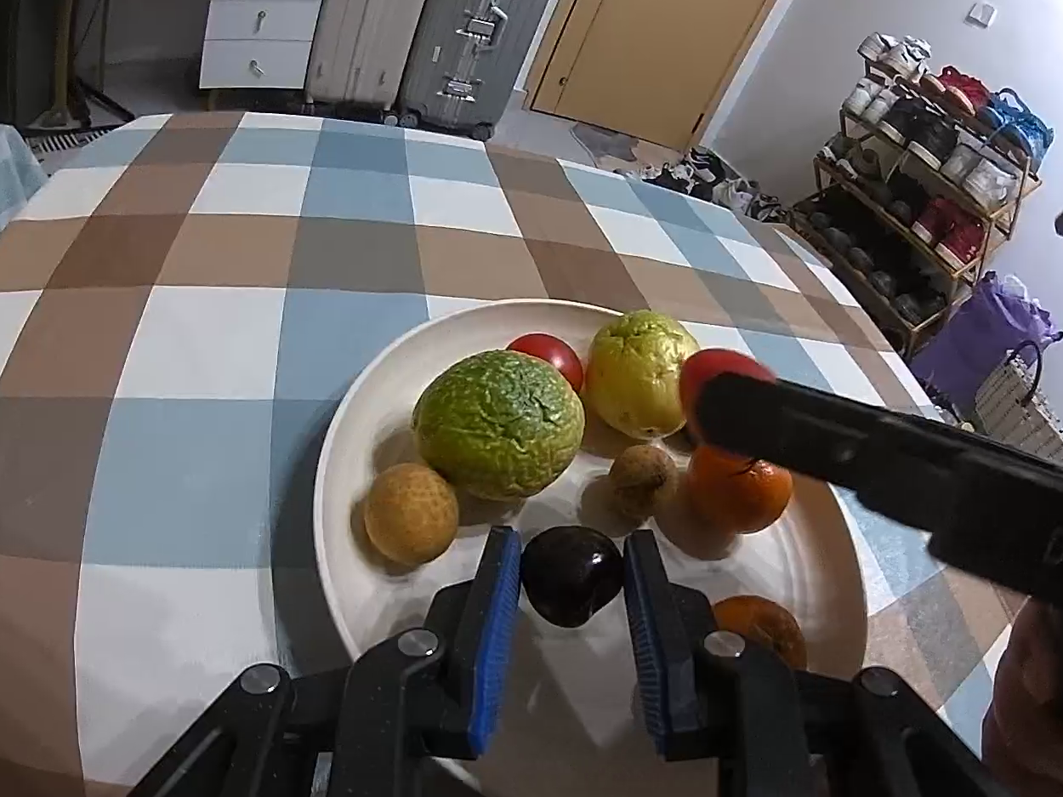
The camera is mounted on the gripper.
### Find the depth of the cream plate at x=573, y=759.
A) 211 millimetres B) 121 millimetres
B)

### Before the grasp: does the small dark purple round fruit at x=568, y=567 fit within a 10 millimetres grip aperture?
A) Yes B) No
B)

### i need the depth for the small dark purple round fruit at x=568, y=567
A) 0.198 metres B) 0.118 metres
B)

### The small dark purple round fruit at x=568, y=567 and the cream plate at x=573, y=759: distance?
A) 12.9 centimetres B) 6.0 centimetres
B)

